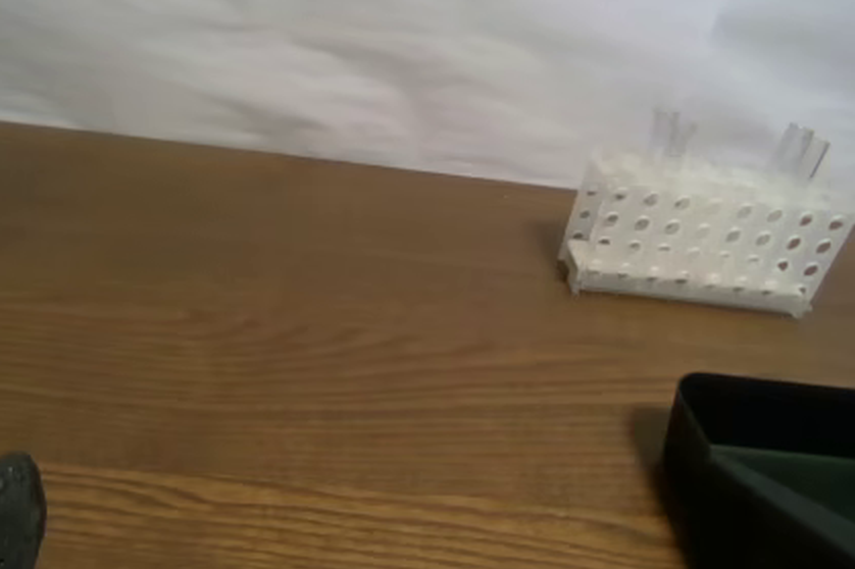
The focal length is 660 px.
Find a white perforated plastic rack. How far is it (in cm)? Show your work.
Pixel: (692, 231)
Endpoints: (577, 198), (851, 226)
Size in the image = sqrt((851 - 577)**2 + (226 - 198)**2) = 275 px
Physical size ~ 18.9 cm
Distance from the camera = focal length * physical size / size in the image = 660 * 18.9 / 275 = 45.4 cm
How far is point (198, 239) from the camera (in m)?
0.494
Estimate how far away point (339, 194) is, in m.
0.588
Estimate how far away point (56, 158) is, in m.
0.582
